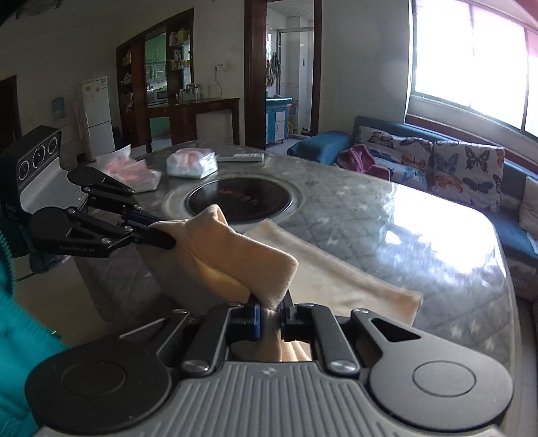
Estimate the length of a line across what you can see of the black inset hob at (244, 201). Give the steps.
Physical size ≈ 23.9 cm
Endpoints: (185, 201), (292, 201)
Apparent size = 292 - 185 = 107 px
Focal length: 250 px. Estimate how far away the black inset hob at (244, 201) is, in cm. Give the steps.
Distance = focal length * physical size / apparent size = 250 * 23.9 / 107 = 55.8 cm
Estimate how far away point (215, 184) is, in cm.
62.1
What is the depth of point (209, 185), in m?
0.615
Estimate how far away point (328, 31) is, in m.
1.622
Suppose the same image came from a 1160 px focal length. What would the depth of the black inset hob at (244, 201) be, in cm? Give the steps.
Distance = focal length * physical size / apparent size = 1160 * 23.9 / 107 = 259.1 cm
